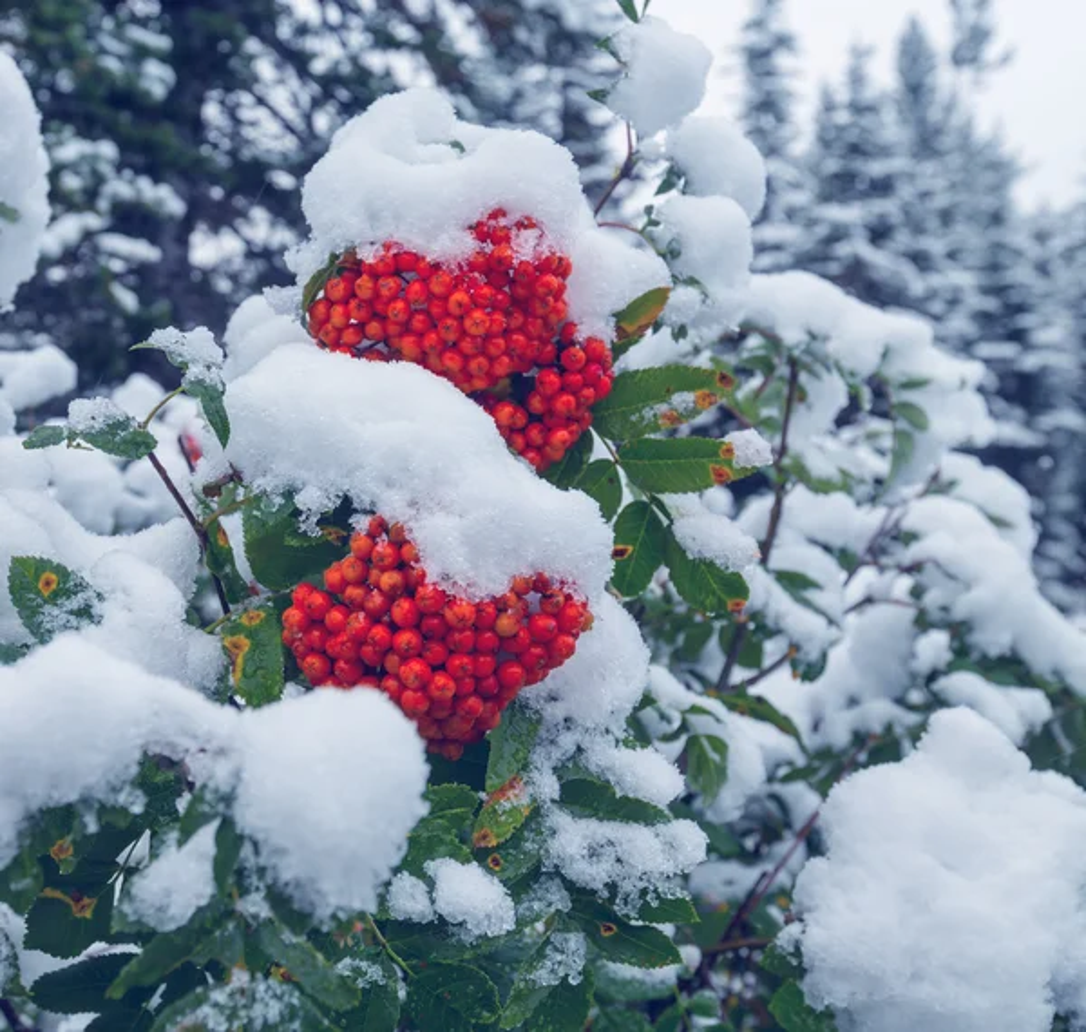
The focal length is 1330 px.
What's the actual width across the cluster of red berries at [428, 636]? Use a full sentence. From the image, the width of the cluster of red berries at [428, 636] is estimated at 88 millimetres.
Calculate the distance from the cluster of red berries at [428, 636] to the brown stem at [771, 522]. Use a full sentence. From the cluster of red berries at [428, 636] to the brown stem at [771, 522] it is 346 millimetres.
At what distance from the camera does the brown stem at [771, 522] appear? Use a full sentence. Relative to the camera, the brown stem at [771, 522] sits at a depth of 714 millimetres.
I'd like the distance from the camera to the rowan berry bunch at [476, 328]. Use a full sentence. Along the camera's viewing axis, the rowan berry bunch at [476, 328] is 436 millimetres out.
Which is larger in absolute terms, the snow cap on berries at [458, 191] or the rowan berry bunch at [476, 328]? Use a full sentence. The bigger of the two, the snow cap on berries at [458, 191] or the rowan berry bunch at [476, 328], is the snow cap on berries.
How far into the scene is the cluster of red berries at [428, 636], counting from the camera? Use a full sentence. The z-distance from the camera to the cluster of red berries at [428, 636] is 408 millimetres.
